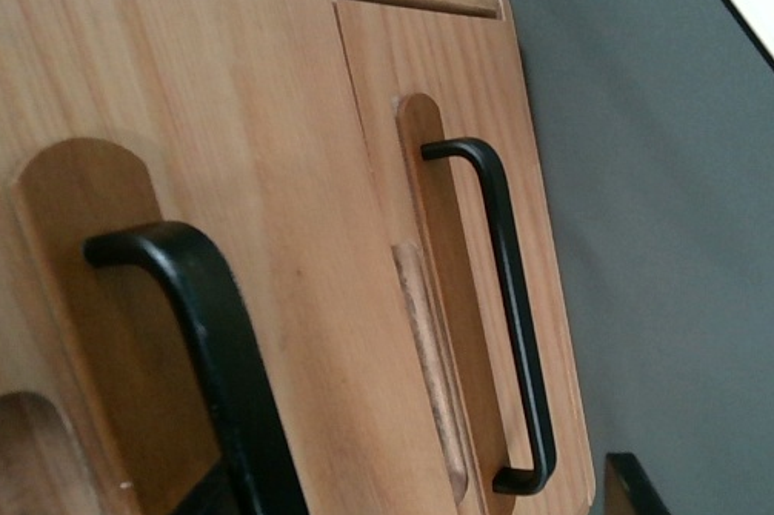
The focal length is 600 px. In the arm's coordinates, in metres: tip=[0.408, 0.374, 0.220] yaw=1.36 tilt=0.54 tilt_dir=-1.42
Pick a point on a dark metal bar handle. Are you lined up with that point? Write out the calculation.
Dark metal bar handle: pixel (513, 481)
Where the gripper would land: (643, 238)
Error right in the picture ≈ -0.025 m
Error up in the picture ≈ -0.092 m
Picture right, in the arm's axes = (cos(yaw), sin(yaw)) = (cos(1.36), sin(1.36)) = (0.209, 0.978)
Picture up, in the arm's axes = (-sin(yaw), cos(yaw)) = (-0.978, 0.209)
Move = error right × picture right + error up × picture up = -0.025 × (0.209, 0.978) + (-0.092) × (-0.978, 0.209) = (0.085, -0.044) m
Goal = tip + move = (0.408, 0.374) + (0.085, -0.044) = (0.493, 0.330) m
Length of the move = √(0.085² + (-0.044)²) = 0.096 m
Lined up (within 0.02 m)? 0.096 ≥ 0.02, so no
